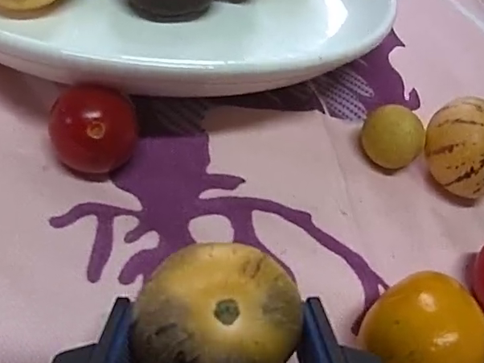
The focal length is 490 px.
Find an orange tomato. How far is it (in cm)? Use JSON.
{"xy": [425, 337], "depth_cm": 11.3}
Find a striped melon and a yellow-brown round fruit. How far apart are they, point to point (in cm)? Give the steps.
Striped melon: at (467, 148), depth ≈ 17.2 cm
Yellow-brown round fruit: at (216, 337), depth ≈ 10.0 cm
Gap in the image plane ≈ 10.7 cm
Depth gap = 17.2 - 10.0 = 7.2 cm
Total distance = √(gap in the image plane² + depth gap²) = √(10.7² + 7.2²) = 12.9 cm
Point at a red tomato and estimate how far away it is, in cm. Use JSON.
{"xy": [93, 128], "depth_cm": 14.6}
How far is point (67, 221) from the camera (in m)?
0.146
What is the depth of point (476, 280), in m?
0.155
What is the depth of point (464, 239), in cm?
17.8
